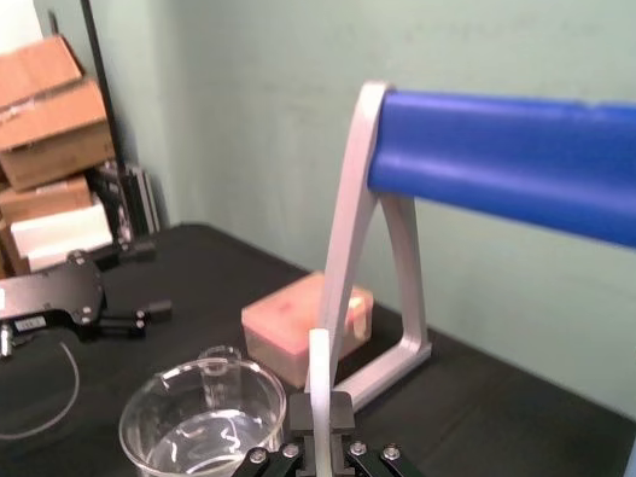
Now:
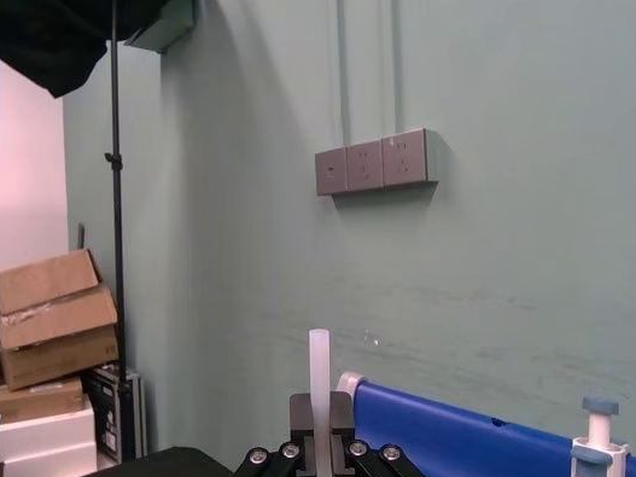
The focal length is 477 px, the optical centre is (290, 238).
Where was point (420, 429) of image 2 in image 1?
[467, 133]
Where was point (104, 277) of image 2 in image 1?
[86, 68]
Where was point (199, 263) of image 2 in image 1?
[187, 36]
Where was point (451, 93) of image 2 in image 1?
out of view
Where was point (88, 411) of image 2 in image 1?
[98, 206]
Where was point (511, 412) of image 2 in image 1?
hidden
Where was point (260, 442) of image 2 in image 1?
[270, 220]
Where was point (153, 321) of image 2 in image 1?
[148, 112]
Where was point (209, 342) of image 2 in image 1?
[208, 125]
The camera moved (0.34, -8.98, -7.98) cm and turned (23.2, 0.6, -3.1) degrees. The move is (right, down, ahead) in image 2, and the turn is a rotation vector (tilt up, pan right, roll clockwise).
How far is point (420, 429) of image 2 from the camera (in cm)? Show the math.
Match in image 1: (467, 133)
Lens distortion: small
With the camera's turn undone = (467, 133) rotated by (-23.2, -0.6, 3.1) degrees = (461, 338)
Disparity in y = 338 - 429 = -91 px
Pixels from centre = 338 - 238 = 100 px
Depth = (focal length · move down - pixels from centre · move ahead) / disparity = (477 · (-8.98) - 100 · (-7.98)) / (-91) = (-4283.46 - (-798)) / (-91) = -3485.46 / (-91) = 38.3 cm
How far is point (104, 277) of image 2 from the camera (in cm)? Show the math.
Match in image 1: (86, 68)
Lens distortion: small
With the camera's turn undone = (86, 68) rotated by (-23.2, -0.6, 3.1) degrees = (96, 257)
Disparity in y = 257 - 277 = -20 px
Pixels from centre = 257 - 238 = 19 px
Depth = (focal length · move down - pixels from centre · move ahead) / disparity = (477 · (-8.98) - 19 · (-7.98)) / (-20) = (-4283.46 - (-151.62)) / (-20) = -4131.84 / (-20) = 206.6 cm
